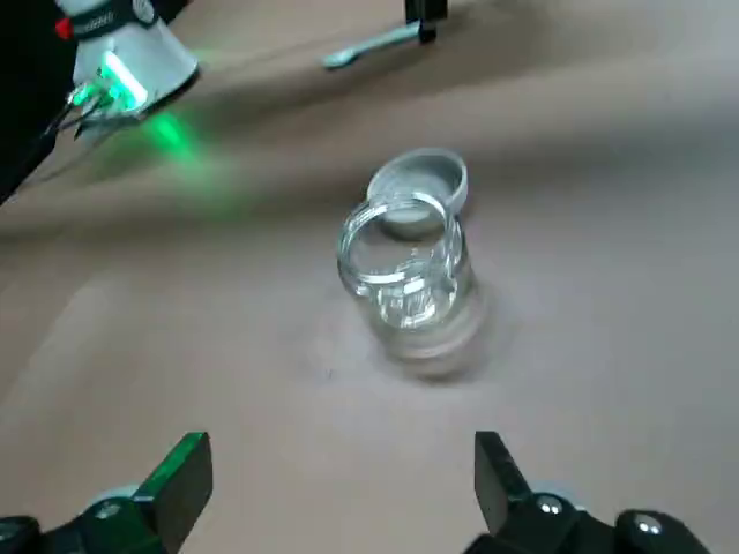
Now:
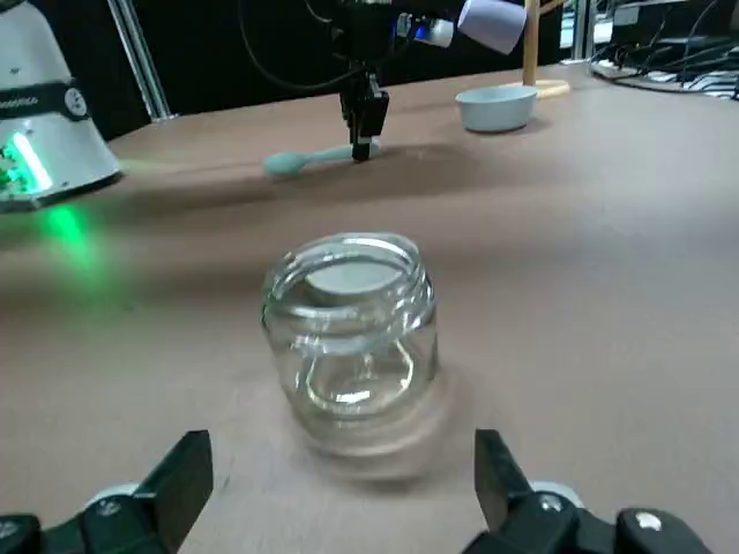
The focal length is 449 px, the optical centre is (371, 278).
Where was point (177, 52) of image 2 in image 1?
out of view
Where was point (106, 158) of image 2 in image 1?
[183, 58]
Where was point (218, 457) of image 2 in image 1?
[324, 356]
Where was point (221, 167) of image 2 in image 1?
[287, 52]
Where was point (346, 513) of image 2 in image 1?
[408, 396]
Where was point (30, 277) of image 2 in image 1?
[160, 199]
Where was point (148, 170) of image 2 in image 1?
[221, 60]
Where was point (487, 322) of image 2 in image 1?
[527, 239]
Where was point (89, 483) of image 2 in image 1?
[247, 371]
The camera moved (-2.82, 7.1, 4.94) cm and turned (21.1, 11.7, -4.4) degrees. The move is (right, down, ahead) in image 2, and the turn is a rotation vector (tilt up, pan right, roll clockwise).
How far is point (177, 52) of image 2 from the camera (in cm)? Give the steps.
In image 1: out of view, so can't triangulate
Depth by eye ≈ 117.6 cm
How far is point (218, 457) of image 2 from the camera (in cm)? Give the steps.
In image 1: (324, 356)
Lens distortion: small
Corrected for the turn = (324, 356) rotated by (-21.1, -11.7, 4.4) degrees = (198, 548)
Shift in y = 548 − 457 = 91 px
Pixels from centre = 548 − 278 = 270 px
Depth = (focal length × move down − pixels from centre × move ahead) ÷ shift = (449 × 7.1 − 270 × 4.94) ÷ 91 = (3187.9 − 1333.8) ÷ 91 = 1854.1 ÷ 91 = 20.4 cm
